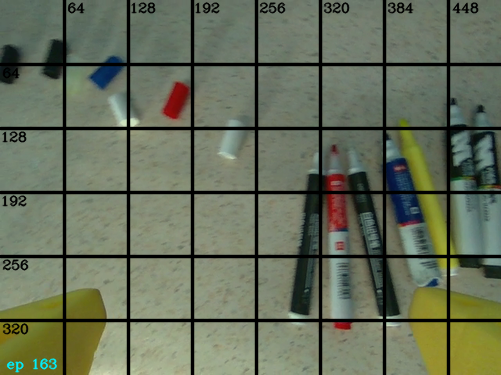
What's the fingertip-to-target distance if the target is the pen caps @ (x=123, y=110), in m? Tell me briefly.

Around 0.247 meters, I'd say.

